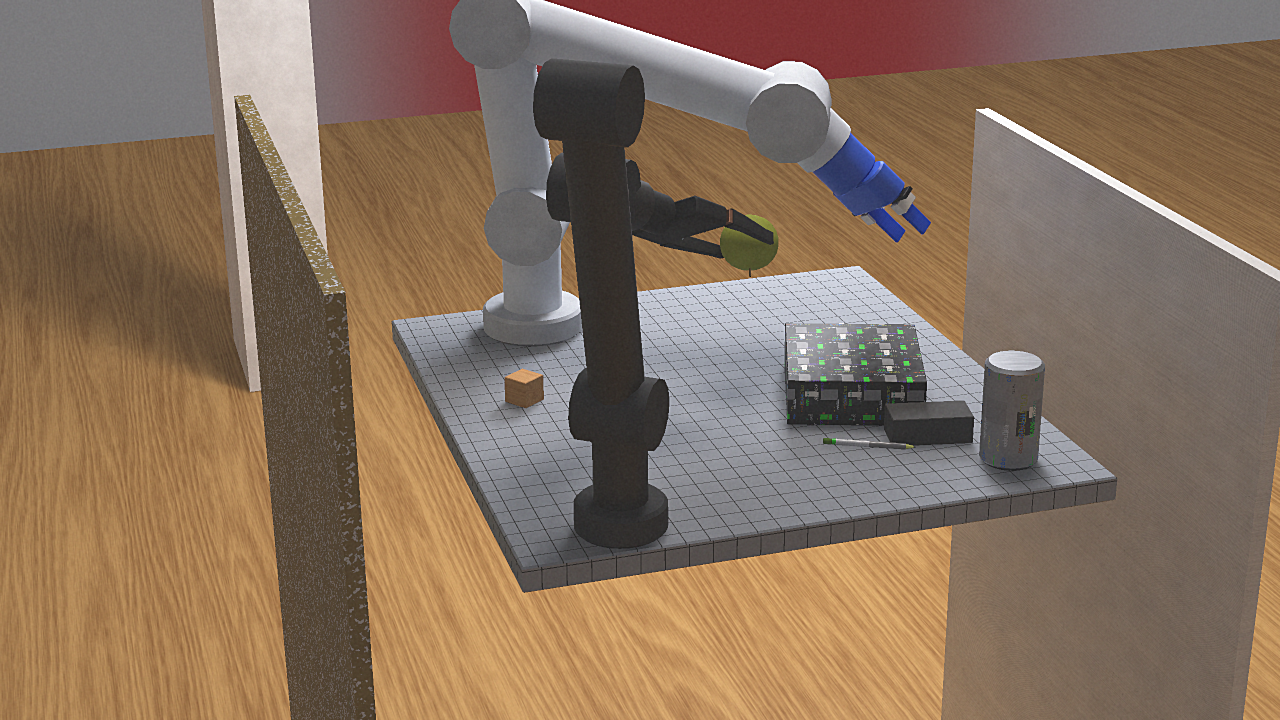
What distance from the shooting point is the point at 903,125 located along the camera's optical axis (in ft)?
21.414

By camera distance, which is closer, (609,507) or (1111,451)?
(609,507)

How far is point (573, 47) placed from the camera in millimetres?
2424

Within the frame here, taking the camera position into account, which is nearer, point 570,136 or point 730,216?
point 570,136

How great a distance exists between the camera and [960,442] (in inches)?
89.58

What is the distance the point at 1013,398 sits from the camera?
7.121 ft

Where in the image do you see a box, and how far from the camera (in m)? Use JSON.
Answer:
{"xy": [929, 423], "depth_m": 2.263}

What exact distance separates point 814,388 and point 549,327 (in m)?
0.412

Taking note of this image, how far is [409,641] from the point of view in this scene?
11.431 feet

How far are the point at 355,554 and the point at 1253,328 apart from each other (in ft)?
3.392

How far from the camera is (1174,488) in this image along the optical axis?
7.934 ft

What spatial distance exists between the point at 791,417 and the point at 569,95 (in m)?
0.645

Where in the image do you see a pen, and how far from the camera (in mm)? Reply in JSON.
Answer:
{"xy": [867, 443], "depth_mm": 2266}

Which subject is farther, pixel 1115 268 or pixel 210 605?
pixel 210 605

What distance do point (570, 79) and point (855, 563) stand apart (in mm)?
2074

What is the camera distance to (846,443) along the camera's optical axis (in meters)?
2.270

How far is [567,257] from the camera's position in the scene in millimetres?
5352

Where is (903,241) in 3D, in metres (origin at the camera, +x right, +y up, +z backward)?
(0.730, 0.328, -5.447)

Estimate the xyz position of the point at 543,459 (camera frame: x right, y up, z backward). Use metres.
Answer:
(-0.110, -0.114, -2.248)
